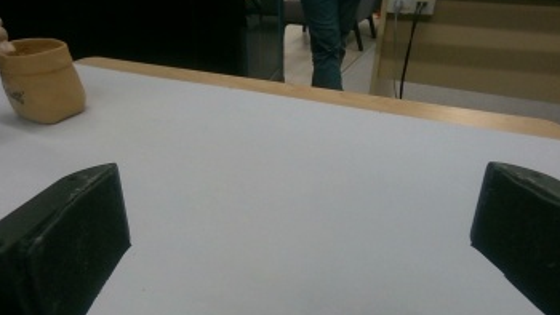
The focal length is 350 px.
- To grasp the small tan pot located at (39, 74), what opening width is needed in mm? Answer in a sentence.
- The real width of the small tan pot located at (39, 74) is roughly 75mm.
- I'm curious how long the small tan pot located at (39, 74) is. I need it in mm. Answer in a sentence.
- The longest side of the small tan pot located at (39, 74) is approximately 105mm.
